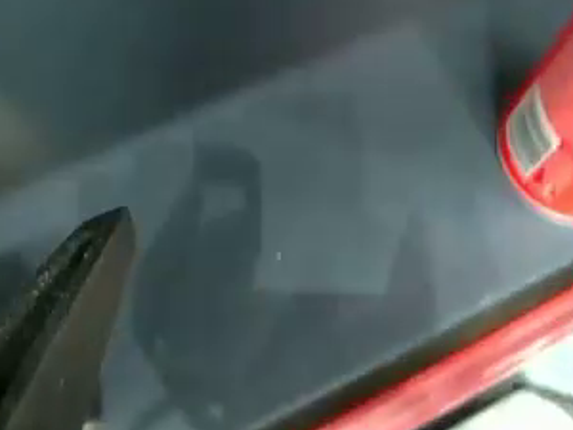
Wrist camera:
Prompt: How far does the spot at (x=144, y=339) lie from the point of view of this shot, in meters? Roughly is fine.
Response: around 0.23 meters

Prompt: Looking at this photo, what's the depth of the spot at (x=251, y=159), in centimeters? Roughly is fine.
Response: around 25 centimeters

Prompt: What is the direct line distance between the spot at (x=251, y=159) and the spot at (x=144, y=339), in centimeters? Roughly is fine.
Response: around 8 centimeters

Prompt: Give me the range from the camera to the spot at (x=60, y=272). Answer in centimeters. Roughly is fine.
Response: around 11 centimeters

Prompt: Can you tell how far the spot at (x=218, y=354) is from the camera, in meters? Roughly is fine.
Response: around 0.22 meters

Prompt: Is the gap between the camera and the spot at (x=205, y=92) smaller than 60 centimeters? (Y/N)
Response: Y

